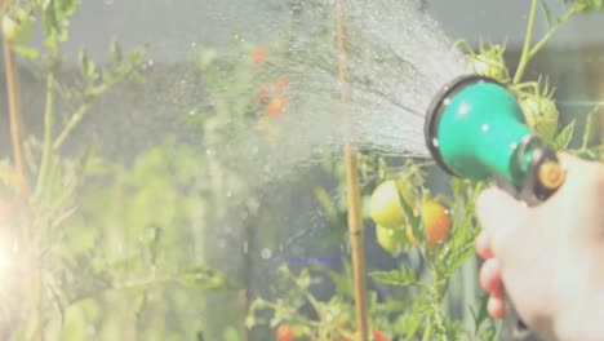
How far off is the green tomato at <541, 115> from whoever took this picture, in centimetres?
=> Close to 122 cm.
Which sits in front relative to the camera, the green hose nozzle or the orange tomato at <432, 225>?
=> It looks like the green hose nozzle is nearer.
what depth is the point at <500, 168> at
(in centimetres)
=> 93 cm from the camera.
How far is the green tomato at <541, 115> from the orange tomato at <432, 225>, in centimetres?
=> Roughly 15 cm in a straight line.
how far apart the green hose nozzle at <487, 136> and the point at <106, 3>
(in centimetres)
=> Straight line: 60 cm.
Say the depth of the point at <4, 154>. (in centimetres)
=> Its depth is about 144 cm.
